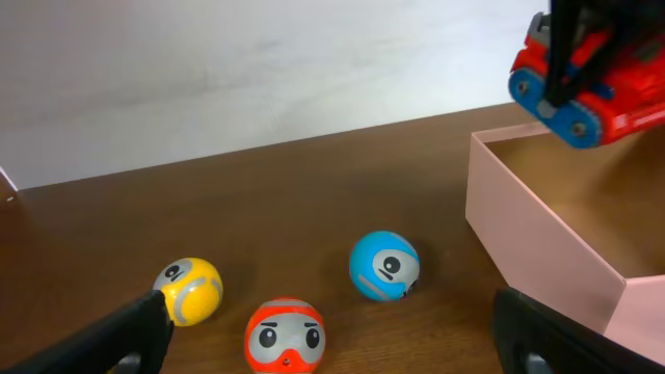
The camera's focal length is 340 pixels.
To swap the places of the blue ball at pixel [384, 263] and the yellow ball at pixel [188, 282], which way in the image must the blue ball at pixel [384, 263] move, left or right?
=> left
Which way would a fan aimed from the blue ball at pixel [384, 263] at the yellow ball at pixel [188, 282] push the air, left or right as seen by the camera?
=> left
Should a planner that only sees the right half of the picture be able to grasp the box at pixel [566, 203]?
=> yes
After spinning the image half a turn, is the box at pixel [566, 203] on the right-hand side?
=> no
